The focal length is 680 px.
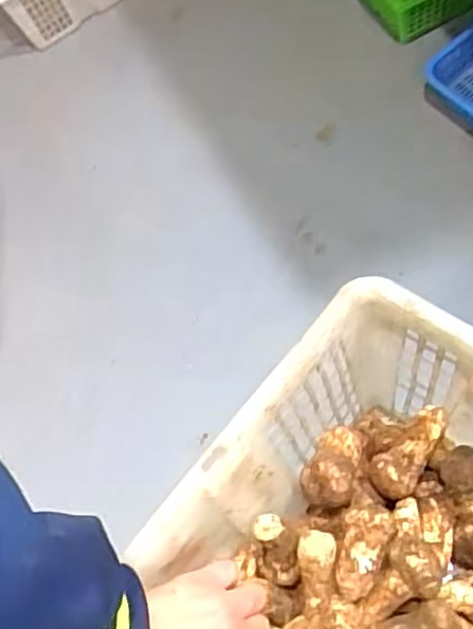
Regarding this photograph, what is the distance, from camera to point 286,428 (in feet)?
1.479

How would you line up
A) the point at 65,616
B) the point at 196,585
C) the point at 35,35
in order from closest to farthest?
the point at 65,616
the point at 196,585
the point at 35,35

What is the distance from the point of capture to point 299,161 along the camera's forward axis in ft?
4.265

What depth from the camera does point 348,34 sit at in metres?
1.313

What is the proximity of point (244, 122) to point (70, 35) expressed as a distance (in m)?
0.449

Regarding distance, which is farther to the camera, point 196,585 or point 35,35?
point 35,35

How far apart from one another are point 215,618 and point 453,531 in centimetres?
19.1

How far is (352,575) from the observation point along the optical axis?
43.2 centimetres

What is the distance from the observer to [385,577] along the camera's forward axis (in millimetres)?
428

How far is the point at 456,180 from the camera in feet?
3.802

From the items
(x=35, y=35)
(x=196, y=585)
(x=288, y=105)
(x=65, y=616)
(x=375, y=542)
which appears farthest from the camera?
(x=35, y=35)

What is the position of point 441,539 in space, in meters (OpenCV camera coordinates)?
(0.144, 0.158, 0.465)

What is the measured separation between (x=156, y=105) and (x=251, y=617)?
123.9 cm

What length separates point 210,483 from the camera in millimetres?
403

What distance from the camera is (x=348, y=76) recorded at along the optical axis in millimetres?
1318

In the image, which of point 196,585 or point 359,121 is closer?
point 196,585

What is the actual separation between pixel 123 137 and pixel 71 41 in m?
0.265

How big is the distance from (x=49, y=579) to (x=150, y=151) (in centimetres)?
122.6

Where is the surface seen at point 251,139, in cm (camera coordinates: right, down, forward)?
(3.1, -34.8, 138.8)

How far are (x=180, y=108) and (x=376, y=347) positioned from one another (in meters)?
1.081

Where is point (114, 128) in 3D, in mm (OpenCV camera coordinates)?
(-254, -388, 1478)

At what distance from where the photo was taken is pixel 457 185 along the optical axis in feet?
3.804
